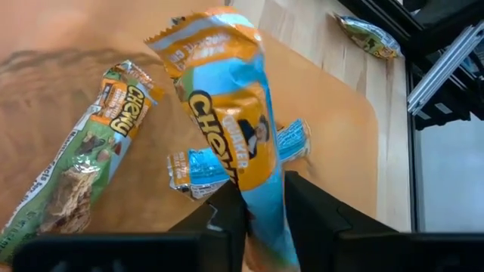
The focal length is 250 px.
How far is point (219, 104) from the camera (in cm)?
7.2
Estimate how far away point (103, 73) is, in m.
0.166
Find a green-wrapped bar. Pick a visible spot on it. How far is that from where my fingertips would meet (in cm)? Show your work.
Where the fingertips would meet: pixel (266, 181), depth ≈ 11.0 cm
Green-wrapped bar: pixel (83, 166), depth ≈ 13.0 cm
Forward = object depth - fingertip depth = 13.0 - 11.0 = 2.0 cm
Right of the fingertips ≈ -9.6 cm
Down from the fingertips ≈ -0.4 cm
Distance = √(forward² + right² + down²) = √(2.0² + (-9.6)² + (-0.4)²) = 9.8 cm
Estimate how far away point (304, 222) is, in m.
0.080
